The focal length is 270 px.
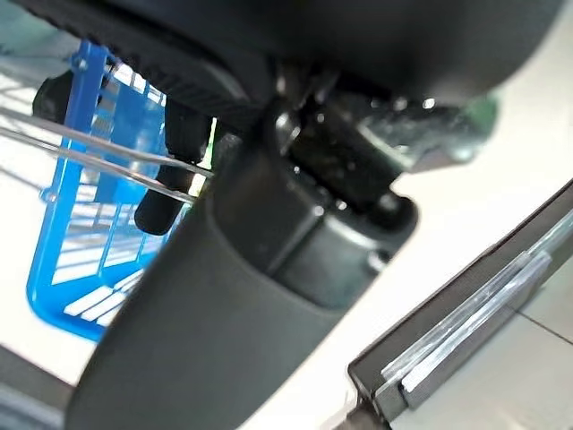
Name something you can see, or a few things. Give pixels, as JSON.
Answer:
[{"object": "wire handle", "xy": [81, 157]}]

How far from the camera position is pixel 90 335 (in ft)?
0.896

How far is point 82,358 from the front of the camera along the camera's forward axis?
0.571 m

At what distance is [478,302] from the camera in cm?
107.0

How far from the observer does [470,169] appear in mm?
972

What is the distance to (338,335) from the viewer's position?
1.005 meters

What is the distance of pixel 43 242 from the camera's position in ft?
0.867
